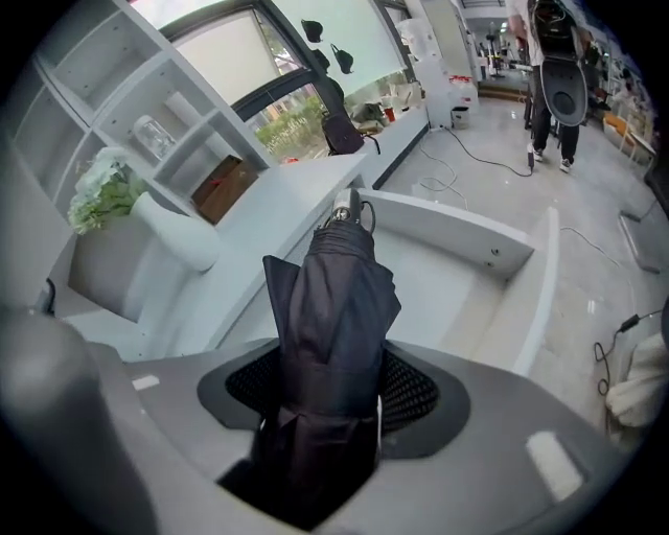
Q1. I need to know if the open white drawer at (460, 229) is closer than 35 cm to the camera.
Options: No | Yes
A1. Yes

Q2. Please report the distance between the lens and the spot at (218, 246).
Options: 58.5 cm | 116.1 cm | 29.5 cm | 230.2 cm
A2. 29.5 cm

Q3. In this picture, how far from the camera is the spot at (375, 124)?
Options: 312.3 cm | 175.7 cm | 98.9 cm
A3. 98.9 cm

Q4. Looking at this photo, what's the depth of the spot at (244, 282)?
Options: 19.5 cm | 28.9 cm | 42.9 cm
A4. 19.5 cm

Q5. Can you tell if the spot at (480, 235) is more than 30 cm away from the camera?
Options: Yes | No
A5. No

